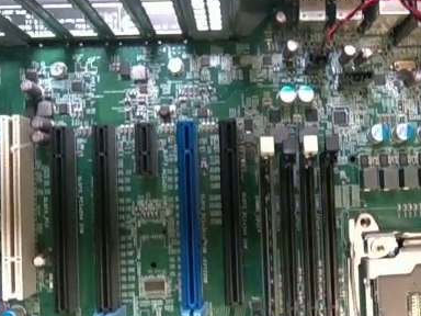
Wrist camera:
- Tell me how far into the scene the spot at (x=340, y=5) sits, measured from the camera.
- roughly 21cm
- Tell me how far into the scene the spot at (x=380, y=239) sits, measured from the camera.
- roughly 21cm
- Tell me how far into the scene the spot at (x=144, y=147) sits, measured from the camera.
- roughly 21cm
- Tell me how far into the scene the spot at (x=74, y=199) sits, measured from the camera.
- roughly 22cm
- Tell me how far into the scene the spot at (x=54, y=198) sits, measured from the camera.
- roughly 22cm
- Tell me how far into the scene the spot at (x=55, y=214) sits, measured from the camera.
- roughly 21cm
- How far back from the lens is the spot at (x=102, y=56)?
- roughly 23cm
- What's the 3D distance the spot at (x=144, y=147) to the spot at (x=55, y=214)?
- roughly 5cm
